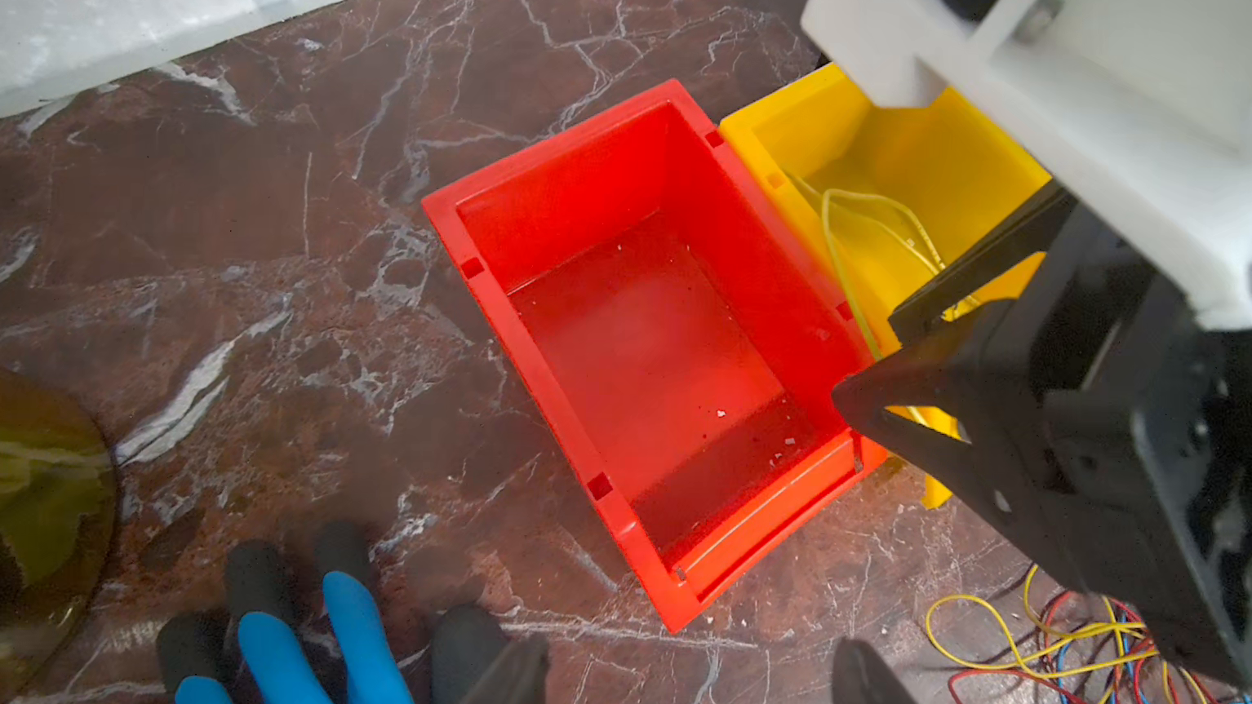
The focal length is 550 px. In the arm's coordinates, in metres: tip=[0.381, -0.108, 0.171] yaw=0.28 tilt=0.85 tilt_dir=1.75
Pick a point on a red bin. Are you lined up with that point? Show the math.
Red bin: at (754, 201)
Spot straight below the gripper: (647, 620)
Gap right in the image: about 0.036 m
Gap up in the image: about 0.151 m
Image right, in the arm's axes = (cos(yaw), sin(yaw)) = (cos(0.28), sin(0.28)) = (0.961, 0.276)
Image up, in the arm's axes = (-sin(yaw), cos(yaw)) = (-0.276, 0.961)
Move = gap right * image right + gap up * image up = 0.036 * (0.961, 0.276) + 0.151 * (-0.276, 0.961) = (-0.007, 0.155) m
Target = tip + move = (0.381, -0.108) + (-0.007, 0.155) = (0.374, 0.047) m
Distance to move = sqrt((-0.007)^2 + 0.155^2) = 0.155 m
Lined up (within 0.02 m)? 0.155 >= 0.02, so no
